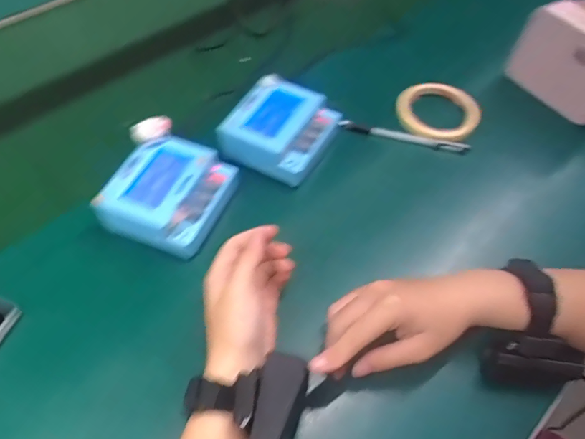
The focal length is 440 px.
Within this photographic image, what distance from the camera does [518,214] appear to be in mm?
515

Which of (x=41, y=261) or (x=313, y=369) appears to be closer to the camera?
(x=313, y=369)

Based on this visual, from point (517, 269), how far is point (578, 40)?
0.30m

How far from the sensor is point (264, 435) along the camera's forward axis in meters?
0.27

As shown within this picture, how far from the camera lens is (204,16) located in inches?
24.49

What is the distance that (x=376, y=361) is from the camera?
34.1 centimetres

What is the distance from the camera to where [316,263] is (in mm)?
612

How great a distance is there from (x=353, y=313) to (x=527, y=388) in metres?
0.16

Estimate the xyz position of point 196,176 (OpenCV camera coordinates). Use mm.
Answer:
(-95, -42, 435)

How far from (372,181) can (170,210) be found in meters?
0.26

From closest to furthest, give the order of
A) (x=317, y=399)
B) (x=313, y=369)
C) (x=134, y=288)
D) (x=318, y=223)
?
(x=313, y=369), (x=317, y=399), (x=134, y=288), (x=318, y=223)

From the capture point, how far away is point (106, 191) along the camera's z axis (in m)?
0.42

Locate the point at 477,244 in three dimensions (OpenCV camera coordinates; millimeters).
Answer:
(233, 31, 552)

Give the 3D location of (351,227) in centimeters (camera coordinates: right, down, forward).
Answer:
(7.9, 1.1, 58.8)

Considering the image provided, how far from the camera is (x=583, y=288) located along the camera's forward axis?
0.36 metres

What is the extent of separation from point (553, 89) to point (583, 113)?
54 millimetres

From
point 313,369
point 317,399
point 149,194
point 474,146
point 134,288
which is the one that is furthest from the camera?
point 474,146

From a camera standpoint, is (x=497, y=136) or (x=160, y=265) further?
(x=497, y=136)

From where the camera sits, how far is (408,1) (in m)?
0.70

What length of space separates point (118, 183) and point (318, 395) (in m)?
0.27

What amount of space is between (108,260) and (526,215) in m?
0.47

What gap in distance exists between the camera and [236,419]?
28.8cm

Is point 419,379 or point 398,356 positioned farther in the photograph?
point 419,379
